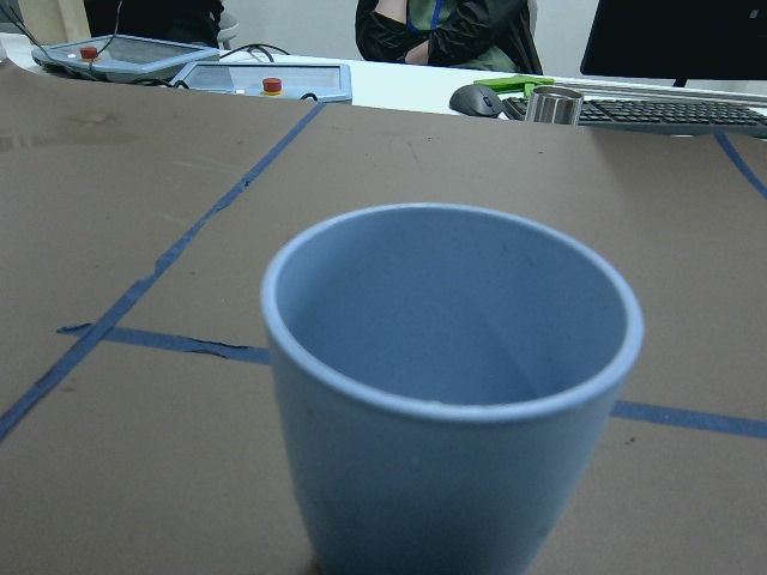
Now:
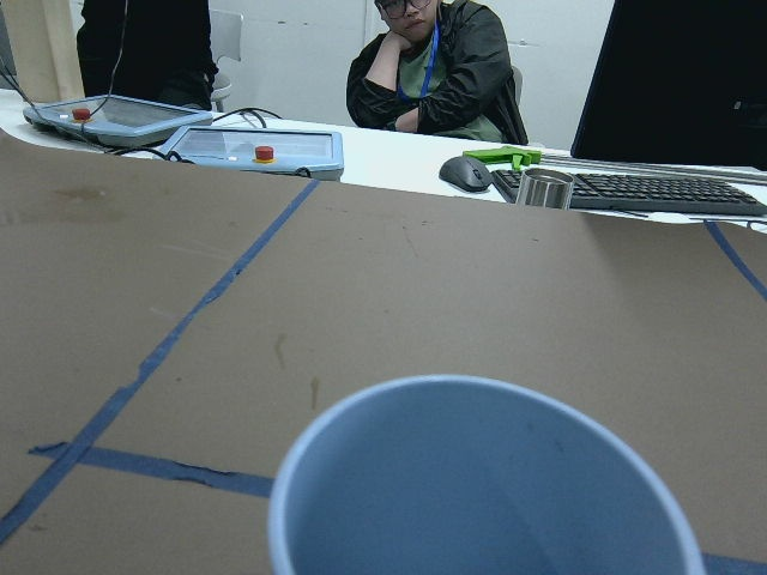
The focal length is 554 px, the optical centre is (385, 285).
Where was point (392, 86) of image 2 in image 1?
[402, 19]
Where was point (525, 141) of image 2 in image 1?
[539, 72]
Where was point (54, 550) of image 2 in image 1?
[84, 406]
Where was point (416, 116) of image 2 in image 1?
[426, 49]
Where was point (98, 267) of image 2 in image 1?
[112, 182]
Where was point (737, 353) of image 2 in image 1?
[735, 249]
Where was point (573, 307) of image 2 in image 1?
[575, 210]
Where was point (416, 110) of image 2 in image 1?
[426, 43]
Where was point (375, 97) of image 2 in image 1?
[385, 31]
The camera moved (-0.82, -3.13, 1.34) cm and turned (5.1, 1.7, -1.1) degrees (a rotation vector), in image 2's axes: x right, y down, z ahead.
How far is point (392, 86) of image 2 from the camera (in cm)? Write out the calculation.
Same point in image 1: (402, 19)
Lens distortion: small
Without the rotation = (402, 19) rotated by (-5.1, -1.7, 1.1) degrees = (390, 78)
Parallax in y = 78 − 86 = -8 px, too small to triangulate
Depth by eye ≈ 158.4 cm
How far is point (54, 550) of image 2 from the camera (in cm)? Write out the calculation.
Same point in image 1: (84, 406)
Lens distortion: small
Without the rotation = (84, 406) rotated by (-5.1, -1.7, 1.1) degrees = (52, 455)
Parallax in y = 455 − 550 = -95 px
Pixels from centre = 455 − 285 = 170 px
Depth = (focal length × move down − pixels from centre × move ahead) / parallax = (554 × (-3.13) − 170 × 1.34) / (-95) = (-1734.02 − 227.8) / (-95) = -1961.82 / (-95) = 20.7 cm
